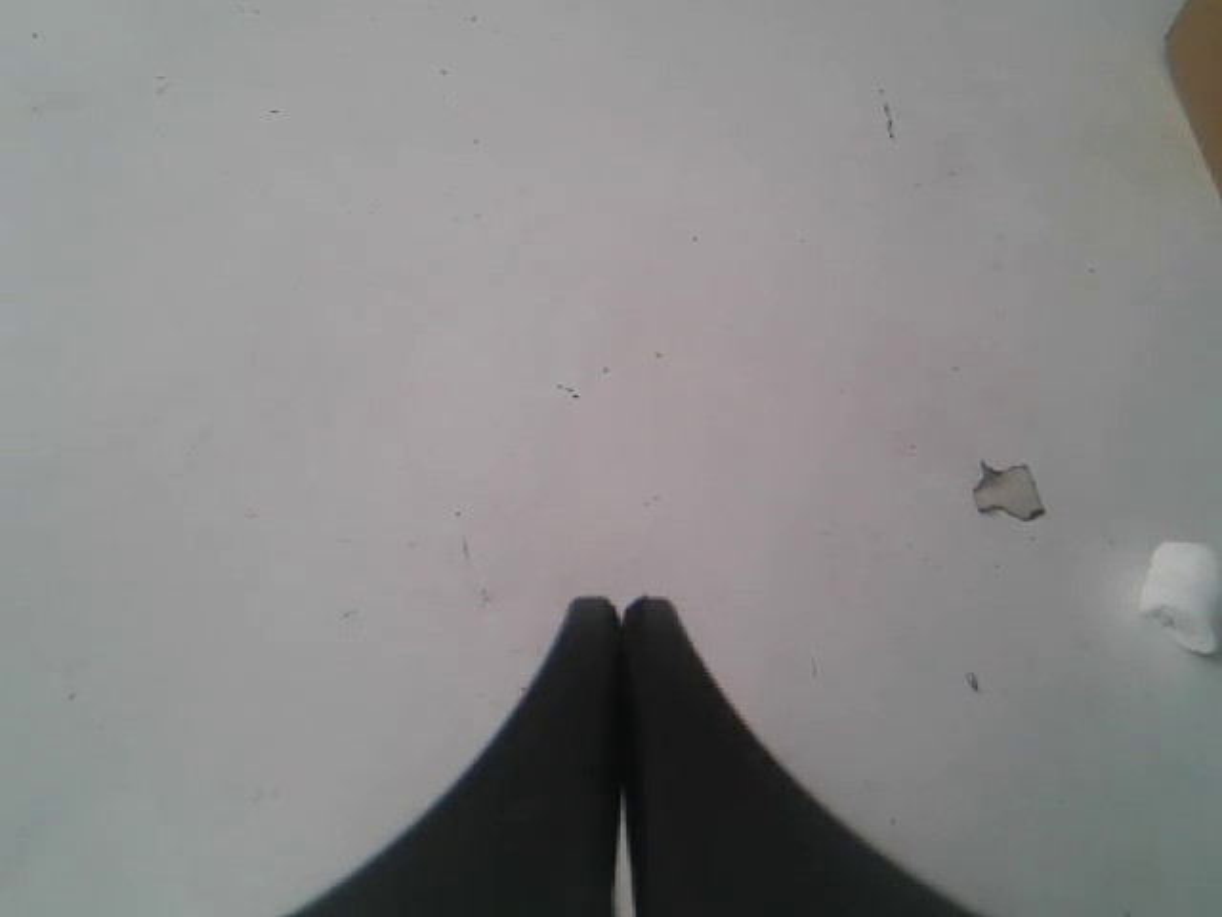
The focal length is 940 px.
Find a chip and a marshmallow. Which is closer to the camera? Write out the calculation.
Chip: pixel (1011, 490), depth ≈ 29.5 cm
Marshmallow: pixel (1184, 595), depth ≈ 25.2 cm
Depths: 25.2 < 29.5
Closer to the camera: marshmallow
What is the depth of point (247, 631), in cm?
25.0
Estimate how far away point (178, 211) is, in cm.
36.2
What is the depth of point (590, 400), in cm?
30.7
